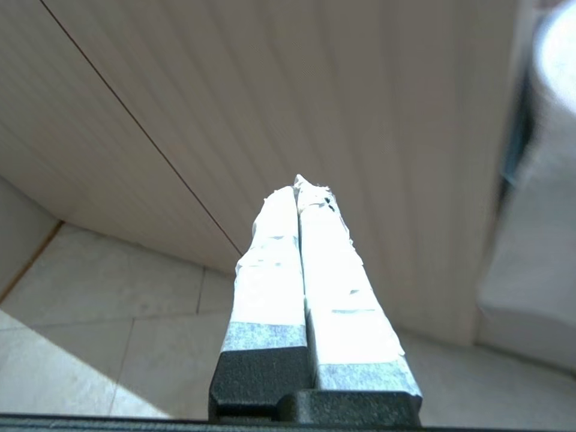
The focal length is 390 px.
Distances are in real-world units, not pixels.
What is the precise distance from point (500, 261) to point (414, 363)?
1.194ft

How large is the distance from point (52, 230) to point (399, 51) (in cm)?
138.3

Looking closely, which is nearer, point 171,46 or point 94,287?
point 171,46

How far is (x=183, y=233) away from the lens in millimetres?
823

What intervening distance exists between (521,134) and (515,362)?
0.501 metres

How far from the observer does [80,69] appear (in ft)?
1.521

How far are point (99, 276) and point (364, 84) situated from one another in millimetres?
1068

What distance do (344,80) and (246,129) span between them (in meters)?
0.144

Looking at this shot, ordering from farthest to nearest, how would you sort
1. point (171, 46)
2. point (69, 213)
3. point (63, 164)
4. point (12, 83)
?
point (69, 213), point (63, 164), point (12, 83), point (171, 46)

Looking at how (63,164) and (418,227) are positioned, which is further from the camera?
(63,164)

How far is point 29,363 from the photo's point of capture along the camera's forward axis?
1014 mm

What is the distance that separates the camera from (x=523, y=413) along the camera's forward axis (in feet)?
2.138

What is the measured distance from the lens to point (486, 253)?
456 millimetres

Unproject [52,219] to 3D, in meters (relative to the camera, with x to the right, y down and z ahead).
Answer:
(-0.825, 0.012, 1.312)

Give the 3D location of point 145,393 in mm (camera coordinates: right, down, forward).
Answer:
(-325, 405, 865)

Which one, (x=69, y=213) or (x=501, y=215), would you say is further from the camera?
(x=69, y=213)

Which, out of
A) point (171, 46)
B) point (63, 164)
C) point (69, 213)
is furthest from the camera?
point (69, 213)

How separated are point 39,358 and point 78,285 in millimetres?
220

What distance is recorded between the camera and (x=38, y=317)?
1111mm

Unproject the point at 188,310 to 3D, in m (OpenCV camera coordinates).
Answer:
(-0.252, 0.239, 0.969)

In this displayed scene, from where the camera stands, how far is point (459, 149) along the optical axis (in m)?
0.340

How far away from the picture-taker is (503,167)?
366 millimetres

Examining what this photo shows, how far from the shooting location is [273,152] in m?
0.447
